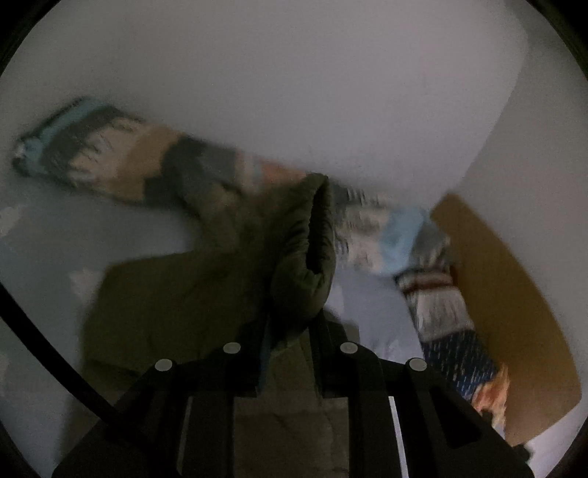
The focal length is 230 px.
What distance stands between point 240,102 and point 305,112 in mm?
279

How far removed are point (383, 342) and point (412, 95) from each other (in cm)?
103.0

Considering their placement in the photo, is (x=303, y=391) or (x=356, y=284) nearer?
(x=303, y=391)

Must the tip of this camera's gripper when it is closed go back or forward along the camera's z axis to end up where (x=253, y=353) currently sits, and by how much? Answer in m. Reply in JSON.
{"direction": "back", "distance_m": 0.056}

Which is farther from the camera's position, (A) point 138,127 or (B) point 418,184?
(B) point 418,184

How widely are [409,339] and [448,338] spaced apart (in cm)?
15.4

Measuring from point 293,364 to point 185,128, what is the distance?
991mm

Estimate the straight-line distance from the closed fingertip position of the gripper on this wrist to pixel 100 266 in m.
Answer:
0.460

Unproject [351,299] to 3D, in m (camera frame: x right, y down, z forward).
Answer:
(0.173, 0.158, 0.642)

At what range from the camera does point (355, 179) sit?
1.048 meters

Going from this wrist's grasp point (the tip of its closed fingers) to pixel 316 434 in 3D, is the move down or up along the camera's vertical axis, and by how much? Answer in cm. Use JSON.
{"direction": "down", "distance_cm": 27.6}

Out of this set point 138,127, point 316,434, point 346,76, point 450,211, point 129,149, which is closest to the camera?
point 316,434

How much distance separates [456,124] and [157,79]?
1468 millimetres

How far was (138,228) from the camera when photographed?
470 millimetres

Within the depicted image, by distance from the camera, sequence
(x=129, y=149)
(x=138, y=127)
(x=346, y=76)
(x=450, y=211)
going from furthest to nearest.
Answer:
1. (x=450, y=211)
2. (x=346, y=76)
3. (x=138, y=127)
4. (x=129, y=149)

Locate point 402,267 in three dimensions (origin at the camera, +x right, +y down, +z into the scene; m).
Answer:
(0.386, 0.077, 0.735)

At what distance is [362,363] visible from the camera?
0.220 ft

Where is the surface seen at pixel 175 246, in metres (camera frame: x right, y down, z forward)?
(-0.284, 0.001, 0.494)

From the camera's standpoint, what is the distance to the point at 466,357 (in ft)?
1.654

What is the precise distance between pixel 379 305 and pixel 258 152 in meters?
0.789

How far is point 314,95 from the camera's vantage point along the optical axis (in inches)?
31.09

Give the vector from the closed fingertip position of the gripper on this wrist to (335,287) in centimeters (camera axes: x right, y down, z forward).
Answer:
(12.5, 8.8, 52.2)

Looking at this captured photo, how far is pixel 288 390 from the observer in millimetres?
323

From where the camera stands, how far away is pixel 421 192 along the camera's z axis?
1091mm

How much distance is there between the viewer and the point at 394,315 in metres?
0.668

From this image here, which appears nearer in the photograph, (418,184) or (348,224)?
(348,224)

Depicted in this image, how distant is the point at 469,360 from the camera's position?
1.622ft
